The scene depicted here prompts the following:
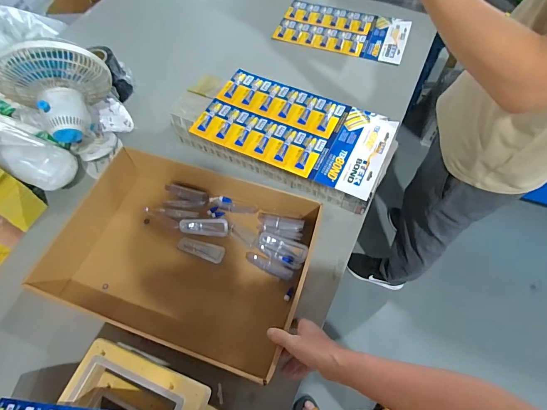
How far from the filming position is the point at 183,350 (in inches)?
25.19

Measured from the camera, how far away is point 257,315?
0.662 meters

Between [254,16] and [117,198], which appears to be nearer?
[117,198]

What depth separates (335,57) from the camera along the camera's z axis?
1043mm

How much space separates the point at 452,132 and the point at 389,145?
14.0 centimetres

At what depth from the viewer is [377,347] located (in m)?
1.369

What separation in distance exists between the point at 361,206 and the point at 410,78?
49.4 cm

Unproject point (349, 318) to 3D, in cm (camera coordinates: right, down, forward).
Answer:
(31.6, 47.1, 136.5)

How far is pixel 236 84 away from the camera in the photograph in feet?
2.645

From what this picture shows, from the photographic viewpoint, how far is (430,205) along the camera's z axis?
83.3 centimetres

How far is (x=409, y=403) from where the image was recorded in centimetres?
40.0

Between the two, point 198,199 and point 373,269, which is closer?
point 198,199

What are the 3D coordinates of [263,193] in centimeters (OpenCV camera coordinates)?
(-2.3, -2.7, 76.4)

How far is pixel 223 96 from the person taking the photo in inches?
31.09

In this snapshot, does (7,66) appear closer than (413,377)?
No

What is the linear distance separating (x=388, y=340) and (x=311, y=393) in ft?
1.326

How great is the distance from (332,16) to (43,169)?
979 millimetres

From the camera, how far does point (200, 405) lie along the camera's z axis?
1.592 ft

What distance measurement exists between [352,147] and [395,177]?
107.8cm

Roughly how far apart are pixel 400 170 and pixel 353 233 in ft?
3.633

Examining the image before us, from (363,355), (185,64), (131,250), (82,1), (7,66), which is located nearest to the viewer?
(363,355)

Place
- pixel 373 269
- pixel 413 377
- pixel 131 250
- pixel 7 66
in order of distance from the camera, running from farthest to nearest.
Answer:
1. pixel 373 269
2. pixel 131 250
3. pixel 7 66
4. pixel 413 377

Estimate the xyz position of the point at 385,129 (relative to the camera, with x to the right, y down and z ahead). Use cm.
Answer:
(25.0, -16.8, 73.4)
